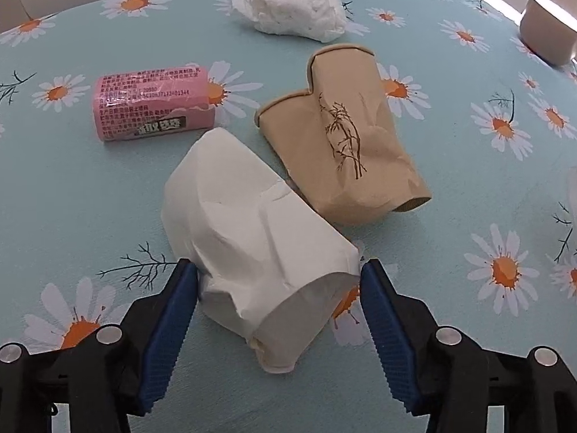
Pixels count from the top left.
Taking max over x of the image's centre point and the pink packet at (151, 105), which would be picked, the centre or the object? the centre
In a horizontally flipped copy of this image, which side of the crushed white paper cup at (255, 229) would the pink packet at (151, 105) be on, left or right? right
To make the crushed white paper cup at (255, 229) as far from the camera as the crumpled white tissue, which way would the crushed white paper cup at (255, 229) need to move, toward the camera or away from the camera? away from the camera
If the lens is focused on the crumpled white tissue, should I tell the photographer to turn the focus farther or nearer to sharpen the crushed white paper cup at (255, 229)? nearer
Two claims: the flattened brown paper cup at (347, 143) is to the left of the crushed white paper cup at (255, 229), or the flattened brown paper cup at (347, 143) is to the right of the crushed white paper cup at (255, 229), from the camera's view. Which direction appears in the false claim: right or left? left
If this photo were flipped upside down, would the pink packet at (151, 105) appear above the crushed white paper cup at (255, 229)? no
